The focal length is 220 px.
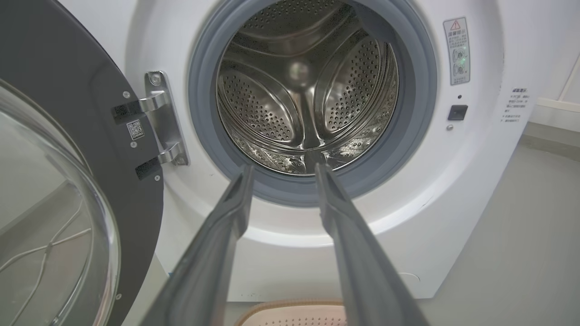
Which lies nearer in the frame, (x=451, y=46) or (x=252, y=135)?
(x=451, y=46)

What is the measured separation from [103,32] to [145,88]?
2.92 inches

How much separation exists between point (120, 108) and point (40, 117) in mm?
76

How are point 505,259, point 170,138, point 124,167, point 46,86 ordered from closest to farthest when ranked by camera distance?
point 46,86, point 124,167, point 170,138, point 505,259

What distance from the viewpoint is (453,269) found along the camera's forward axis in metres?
0.613

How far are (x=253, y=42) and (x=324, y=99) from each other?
0.860 feet

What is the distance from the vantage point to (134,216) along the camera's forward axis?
0.901 feet

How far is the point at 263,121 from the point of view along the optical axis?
0.723 metres

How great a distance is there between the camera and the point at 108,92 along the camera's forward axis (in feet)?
0.751

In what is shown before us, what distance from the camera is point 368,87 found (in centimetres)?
68.5

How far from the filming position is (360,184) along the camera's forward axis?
378 millimetres

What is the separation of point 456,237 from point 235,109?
64.0 cm

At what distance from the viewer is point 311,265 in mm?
460

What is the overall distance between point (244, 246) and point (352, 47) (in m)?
0.583

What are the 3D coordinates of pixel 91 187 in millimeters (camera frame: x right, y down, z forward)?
(-145, 22, 160)

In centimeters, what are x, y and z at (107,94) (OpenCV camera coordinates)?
(-18.9, -6.6, 22.8)

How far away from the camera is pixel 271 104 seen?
0.696 m

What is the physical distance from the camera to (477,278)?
0.586 meters

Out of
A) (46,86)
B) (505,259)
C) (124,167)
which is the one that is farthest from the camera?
(505,259)

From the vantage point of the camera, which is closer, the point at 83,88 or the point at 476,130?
the point at 83,88

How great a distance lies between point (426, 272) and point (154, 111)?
1.984ft

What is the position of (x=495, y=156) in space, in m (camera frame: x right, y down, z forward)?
(0.312, -0.001, 0.325)

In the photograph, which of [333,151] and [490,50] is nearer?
[490,50]
